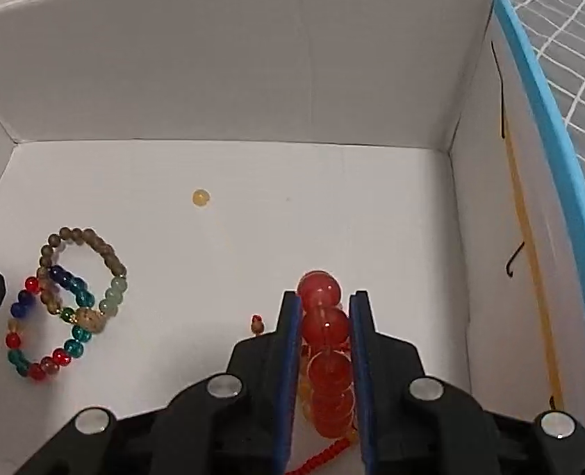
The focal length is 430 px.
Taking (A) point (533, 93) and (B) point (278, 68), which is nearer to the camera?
(A) point (533, 93)

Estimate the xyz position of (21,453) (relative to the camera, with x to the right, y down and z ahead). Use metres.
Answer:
(-0.152, 0.122, 0.180)

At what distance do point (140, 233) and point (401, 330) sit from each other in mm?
154

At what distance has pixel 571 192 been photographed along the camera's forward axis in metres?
0.103

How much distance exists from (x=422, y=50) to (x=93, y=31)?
0.578 ft

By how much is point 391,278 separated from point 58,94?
0.236 metres

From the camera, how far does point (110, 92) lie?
23.6 cm

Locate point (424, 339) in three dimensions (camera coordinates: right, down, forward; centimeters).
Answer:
(6.4, 5.1, 19.9)

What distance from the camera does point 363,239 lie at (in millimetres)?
228

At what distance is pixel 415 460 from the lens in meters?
0.065

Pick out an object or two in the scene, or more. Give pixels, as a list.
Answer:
- red bead bracelet (325, 324)

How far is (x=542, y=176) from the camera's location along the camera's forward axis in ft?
0.388

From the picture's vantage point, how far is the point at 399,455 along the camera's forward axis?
66mm

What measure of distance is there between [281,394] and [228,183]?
0.186 metres

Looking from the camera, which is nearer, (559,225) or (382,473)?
(382,473)

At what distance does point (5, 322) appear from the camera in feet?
0.712

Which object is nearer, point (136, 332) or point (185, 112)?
point (136, 332)

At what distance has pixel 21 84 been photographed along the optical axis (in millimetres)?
231
